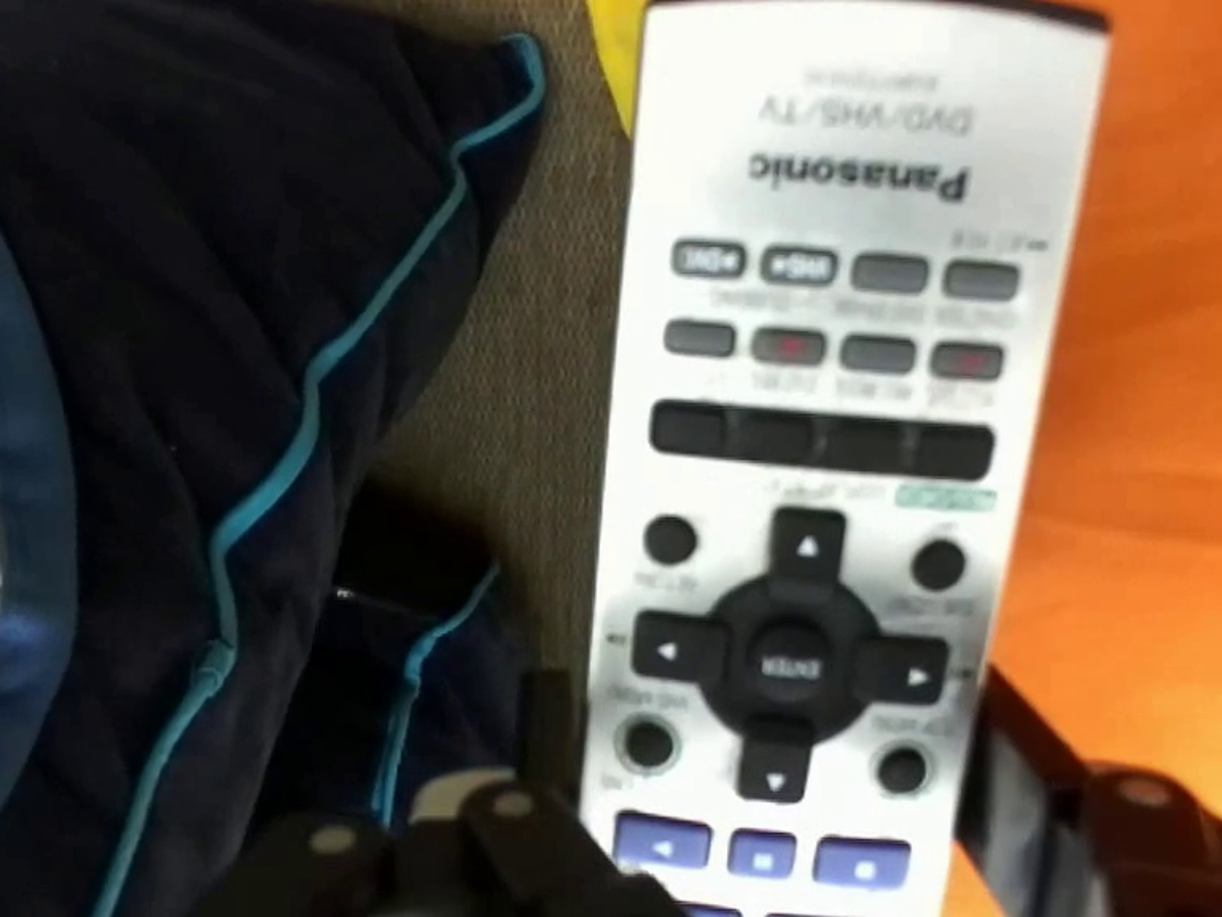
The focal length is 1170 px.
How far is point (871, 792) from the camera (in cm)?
14.2
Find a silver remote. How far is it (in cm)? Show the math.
Location: (796, 478)
Edges: (604, 467), (1021, 504)
Span in pixels = sqrt((1021 - 604)^2 + (504 - 467)^2) = 419 px
True span: about 4.6 cm
Depth = focal length * true span / span in pixels = 1170 * 4.6 / 419 = 12.8 cm
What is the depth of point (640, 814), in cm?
14.6
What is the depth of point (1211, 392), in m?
0.179
